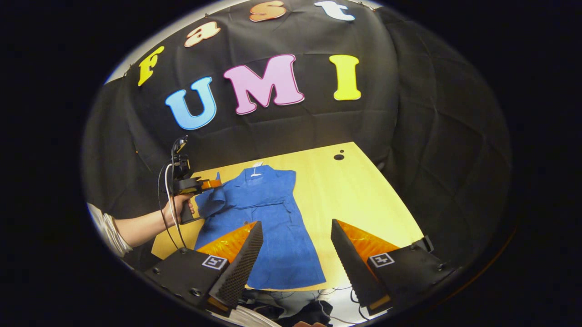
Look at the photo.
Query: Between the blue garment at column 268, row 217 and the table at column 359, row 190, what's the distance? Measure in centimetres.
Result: Approx. 33.7 centimetres
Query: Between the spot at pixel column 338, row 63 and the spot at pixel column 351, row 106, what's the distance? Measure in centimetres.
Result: Approx. 27.3 centimetres
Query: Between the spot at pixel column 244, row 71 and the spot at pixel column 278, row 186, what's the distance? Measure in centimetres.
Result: Approx. 62.6 centimetres
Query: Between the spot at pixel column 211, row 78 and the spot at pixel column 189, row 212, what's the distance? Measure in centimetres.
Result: Approx. 69.0 centimetres
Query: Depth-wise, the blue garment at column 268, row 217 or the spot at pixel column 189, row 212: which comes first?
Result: The spot at pixel column 189, row 212
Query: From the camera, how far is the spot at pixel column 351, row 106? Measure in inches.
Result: Approx. 26.3 inches
